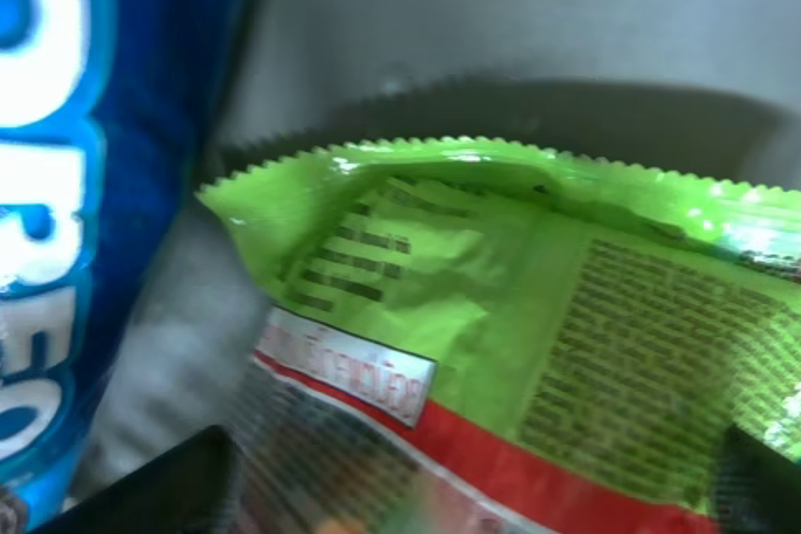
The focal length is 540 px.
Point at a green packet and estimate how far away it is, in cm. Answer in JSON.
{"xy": [606, 343], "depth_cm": 8.8}
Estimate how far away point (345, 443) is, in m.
0.090
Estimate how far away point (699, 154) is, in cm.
12.0
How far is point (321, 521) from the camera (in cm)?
8.5
